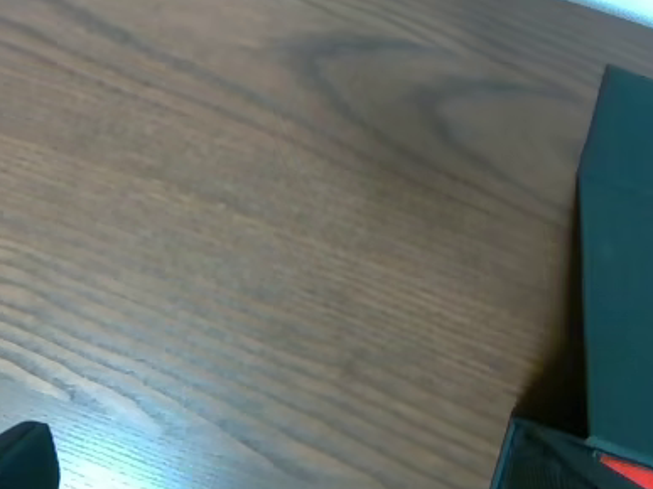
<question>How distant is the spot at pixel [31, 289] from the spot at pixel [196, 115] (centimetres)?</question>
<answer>15.1 centimeters</answer>
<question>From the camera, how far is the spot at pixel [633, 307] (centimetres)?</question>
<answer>31.8 centimeters</answer>
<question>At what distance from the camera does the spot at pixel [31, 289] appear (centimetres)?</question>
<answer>32.2 centimeters</answer>
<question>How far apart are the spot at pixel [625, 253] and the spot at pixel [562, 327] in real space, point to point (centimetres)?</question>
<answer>5.8 centimeters</answer>
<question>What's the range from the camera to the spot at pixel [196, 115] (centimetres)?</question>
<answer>35.1 centimeters</answer>
